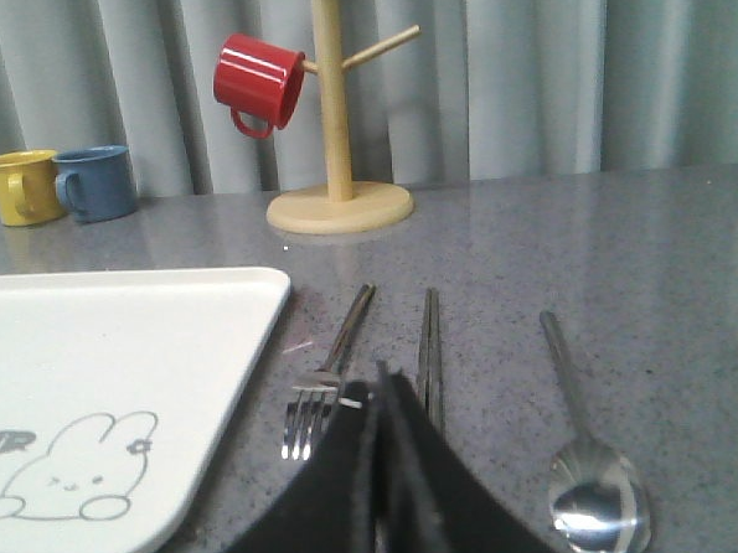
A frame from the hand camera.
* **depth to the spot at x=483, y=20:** 0.626 m
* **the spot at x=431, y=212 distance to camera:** 0.599 m
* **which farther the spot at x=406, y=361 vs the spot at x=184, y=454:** The spot at x=406, y=361
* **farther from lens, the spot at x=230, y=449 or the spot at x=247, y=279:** The spot at x=247, y=279
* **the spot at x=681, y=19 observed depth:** 0.619 m
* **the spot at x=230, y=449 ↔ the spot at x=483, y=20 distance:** 0.518 m
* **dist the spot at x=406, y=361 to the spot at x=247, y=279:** 0.161 m
